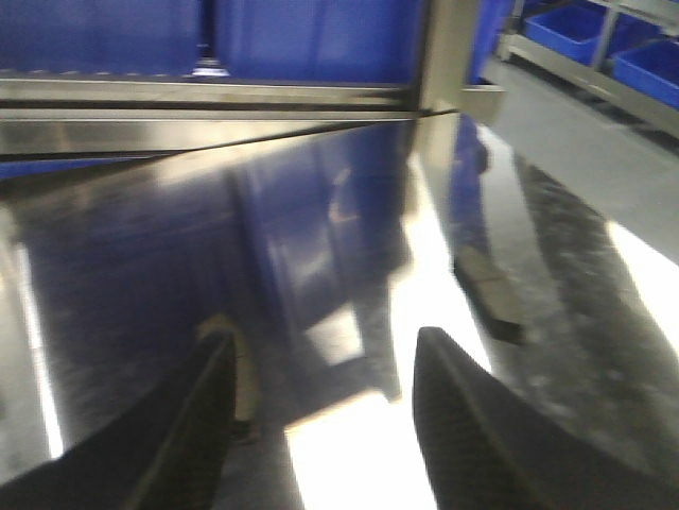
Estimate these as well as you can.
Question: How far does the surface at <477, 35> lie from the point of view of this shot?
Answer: The depth is 827 mm.

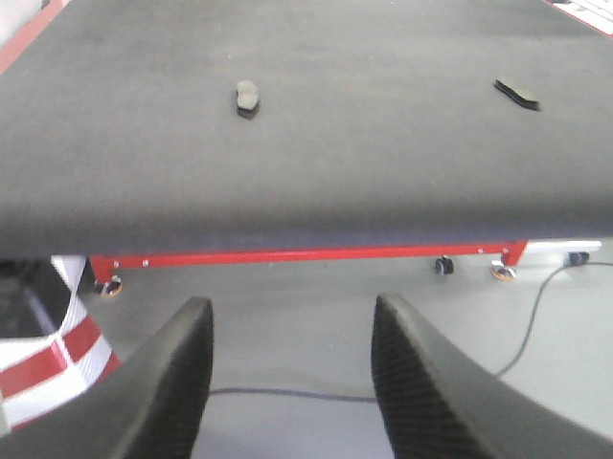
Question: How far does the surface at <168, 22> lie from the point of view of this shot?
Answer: The depth is 1028 mm.

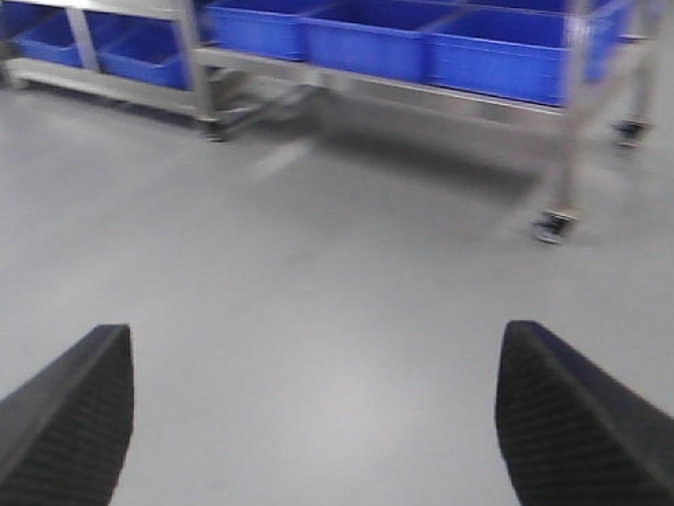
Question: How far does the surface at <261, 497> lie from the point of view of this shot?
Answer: The depth is 1327 mm.

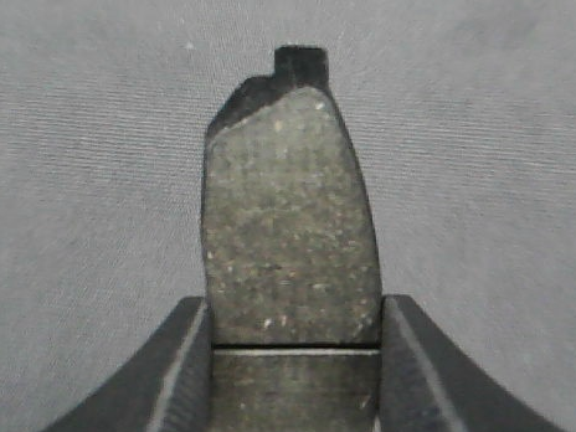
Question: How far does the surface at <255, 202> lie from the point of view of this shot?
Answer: The depth is 116 mm.

